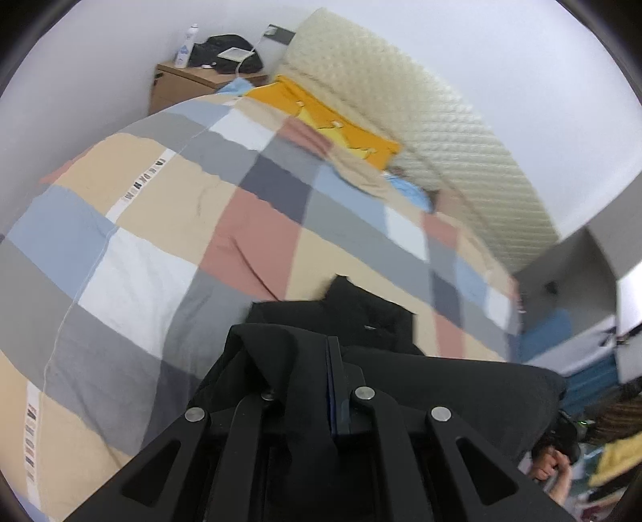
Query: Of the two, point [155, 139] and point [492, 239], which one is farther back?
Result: point [492, 239]
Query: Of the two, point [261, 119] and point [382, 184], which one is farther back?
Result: point [382, 184]
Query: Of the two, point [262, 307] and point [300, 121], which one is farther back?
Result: point [300, 121]
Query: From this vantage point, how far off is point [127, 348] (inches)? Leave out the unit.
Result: 10.3
